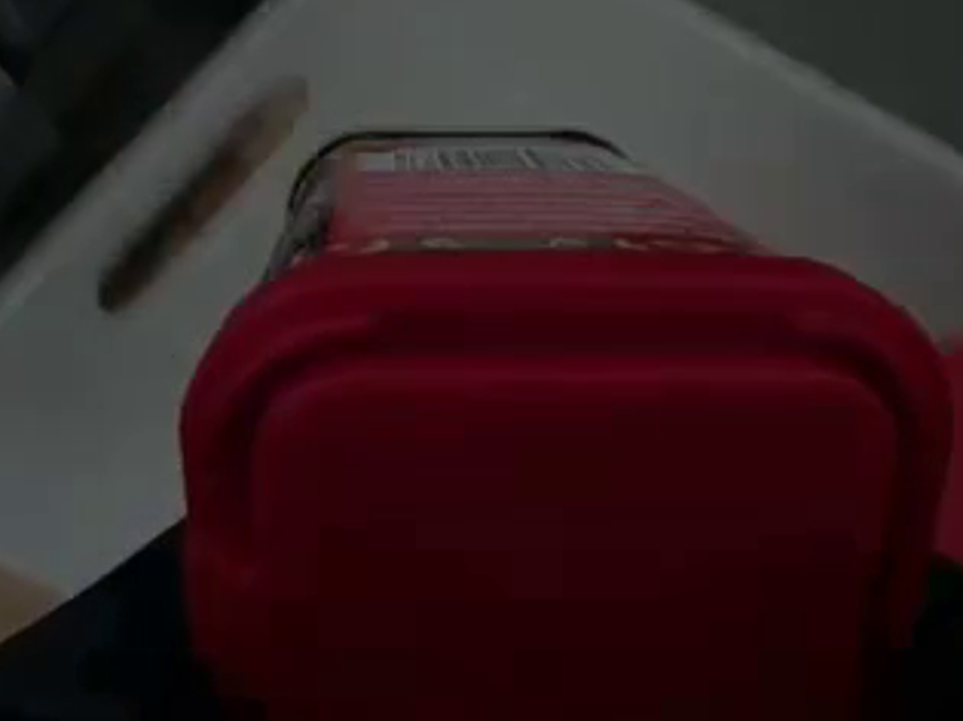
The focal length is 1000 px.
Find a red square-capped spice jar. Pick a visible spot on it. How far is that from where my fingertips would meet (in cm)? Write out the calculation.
Where the fingertips would meet: at (520, 493), depth ≈ 10.9 cm
Red square-capped spice jar: at (570, 426), depth ≈ 5.9 cm
Ahead = object depth − fingertip depth = 5.9 − 10.9 = -5.0 cm
Right of the fingertips ≈ -0.2 cm
Down from the fingertips ≈ -1.2 cm
Straight-line distance = √(ahead² + right² + down²) = √((-5.0)² + (-0.2)² + (-1.2)²) = 5.1 cm
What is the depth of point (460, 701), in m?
0.065
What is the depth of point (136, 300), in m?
0.186
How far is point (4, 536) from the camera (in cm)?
16.1
